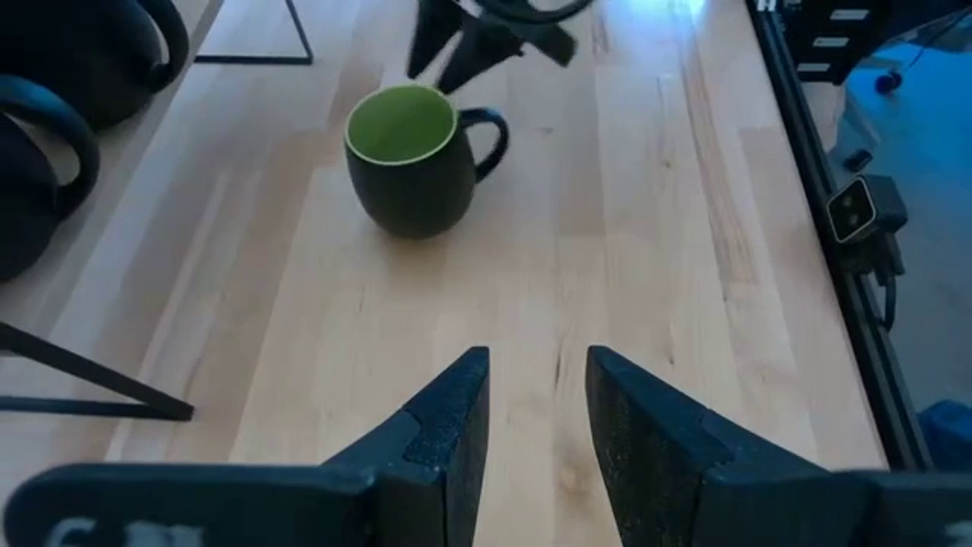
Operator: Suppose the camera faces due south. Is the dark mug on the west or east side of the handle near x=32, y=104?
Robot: west
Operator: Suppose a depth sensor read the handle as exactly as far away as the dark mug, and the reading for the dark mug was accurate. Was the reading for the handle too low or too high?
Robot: too high
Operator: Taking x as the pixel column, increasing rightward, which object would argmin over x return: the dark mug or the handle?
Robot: the handle
